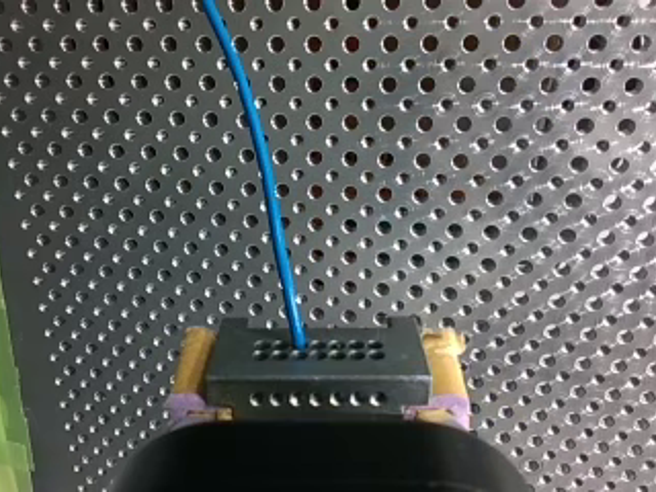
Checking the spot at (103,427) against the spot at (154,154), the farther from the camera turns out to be the spot at (103,427).
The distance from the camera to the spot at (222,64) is 33.9 centimetres.
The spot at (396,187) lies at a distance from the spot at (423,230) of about 3.1 centimetres.
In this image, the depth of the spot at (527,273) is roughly 35.6 centimetres.
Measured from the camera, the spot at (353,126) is 34.5 centimetres away.
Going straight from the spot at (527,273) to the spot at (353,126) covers 13.0 centimetres.
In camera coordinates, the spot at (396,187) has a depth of 35.0 centimetres.
